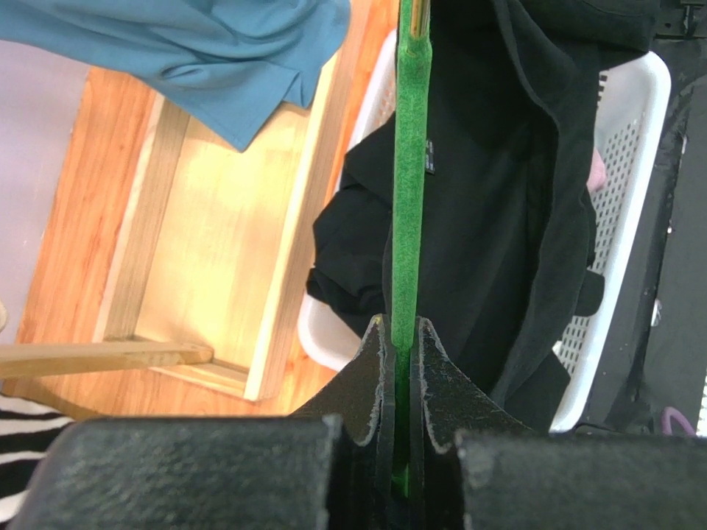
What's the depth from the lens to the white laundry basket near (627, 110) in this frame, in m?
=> 0.421 metres
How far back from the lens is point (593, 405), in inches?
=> 17.7 inches
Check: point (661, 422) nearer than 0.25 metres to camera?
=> No
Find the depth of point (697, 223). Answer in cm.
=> 43.6 centimetres
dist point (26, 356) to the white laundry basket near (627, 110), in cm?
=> 55.7 centimetres
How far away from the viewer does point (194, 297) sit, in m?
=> 0.630 metres
